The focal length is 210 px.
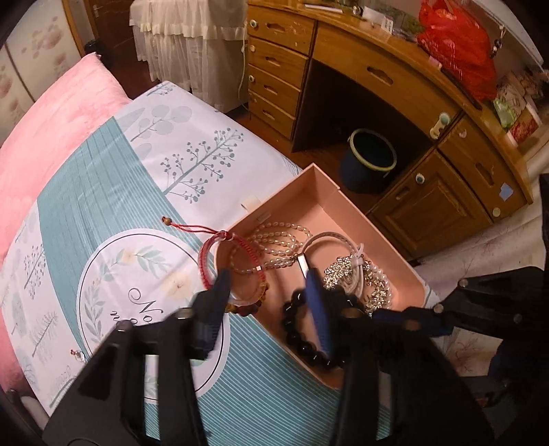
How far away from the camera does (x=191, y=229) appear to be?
21.6 cm

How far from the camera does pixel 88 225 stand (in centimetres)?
20.7

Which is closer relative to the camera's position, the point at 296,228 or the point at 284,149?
the point at 296,228

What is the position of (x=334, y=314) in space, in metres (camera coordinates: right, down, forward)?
(0.027, 0.041, 0.078)

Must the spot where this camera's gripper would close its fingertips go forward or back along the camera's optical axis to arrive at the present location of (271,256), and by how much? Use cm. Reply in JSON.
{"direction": "forward", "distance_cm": 7.5}

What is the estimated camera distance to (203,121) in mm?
277

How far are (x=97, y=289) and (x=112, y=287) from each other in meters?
0.03

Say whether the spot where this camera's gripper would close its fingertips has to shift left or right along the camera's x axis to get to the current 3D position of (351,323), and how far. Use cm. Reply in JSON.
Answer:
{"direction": "right", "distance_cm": 3.3}

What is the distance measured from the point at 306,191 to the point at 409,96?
0.51 metres

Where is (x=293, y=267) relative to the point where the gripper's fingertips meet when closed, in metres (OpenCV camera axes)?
(0.024, 0.016, 0.073)

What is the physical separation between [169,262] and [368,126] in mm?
1121

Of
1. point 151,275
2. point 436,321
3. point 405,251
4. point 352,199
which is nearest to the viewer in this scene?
point 436,321

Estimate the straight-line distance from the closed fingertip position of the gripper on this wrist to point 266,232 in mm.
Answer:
83

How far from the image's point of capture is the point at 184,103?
0.29m

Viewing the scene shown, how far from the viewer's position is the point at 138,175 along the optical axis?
238 millimetres

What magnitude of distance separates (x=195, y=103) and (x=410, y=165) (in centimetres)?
72.7

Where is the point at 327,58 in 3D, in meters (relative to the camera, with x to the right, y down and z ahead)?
(0.190, -0.517, 0.531)

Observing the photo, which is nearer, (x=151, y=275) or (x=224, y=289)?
(x=224, y=289)

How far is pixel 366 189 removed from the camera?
978 millimetres

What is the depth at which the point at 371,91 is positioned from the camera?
0.51 meters

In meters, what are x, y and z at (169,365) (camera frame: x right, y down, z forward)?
(-0.032, 0.047, 0.048)

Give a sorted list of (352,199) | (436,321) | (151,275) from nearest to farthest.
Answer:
1. (436,321)
2. (151,275)
3. (352,199)

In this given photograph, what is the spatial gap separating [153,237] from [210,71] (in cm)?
96.7

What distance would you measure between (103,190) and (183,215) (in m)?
0.14

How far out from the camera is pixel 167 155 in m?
0.25

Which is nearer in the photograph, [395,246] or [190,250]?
[190,250]

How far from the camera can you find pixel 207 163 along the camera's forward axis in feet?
0.82
